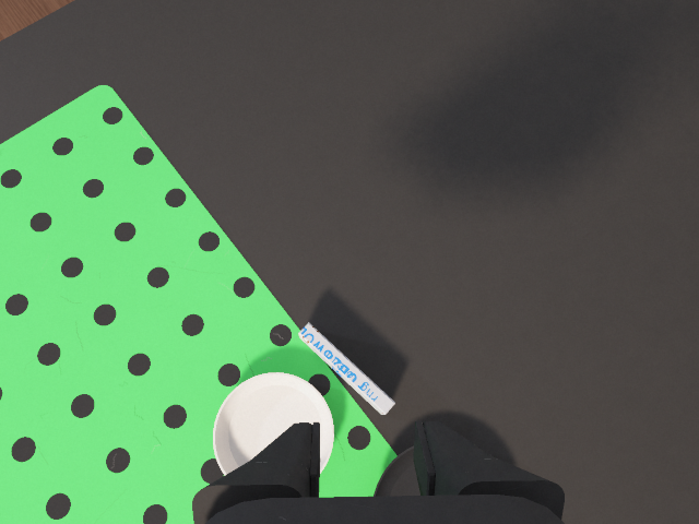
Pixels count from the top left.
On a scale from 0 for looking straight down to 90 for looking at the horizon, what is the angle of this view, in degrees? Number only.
16
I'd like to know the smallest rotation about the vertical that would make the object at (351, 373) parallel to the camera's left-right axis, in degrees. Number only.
42
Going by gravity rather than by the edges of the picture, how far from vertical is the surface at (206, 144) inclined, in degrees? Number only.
90
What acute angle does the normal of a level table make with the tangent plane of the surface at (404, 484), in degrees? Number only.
90
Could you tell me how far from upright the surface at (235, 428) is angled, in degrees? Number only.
89
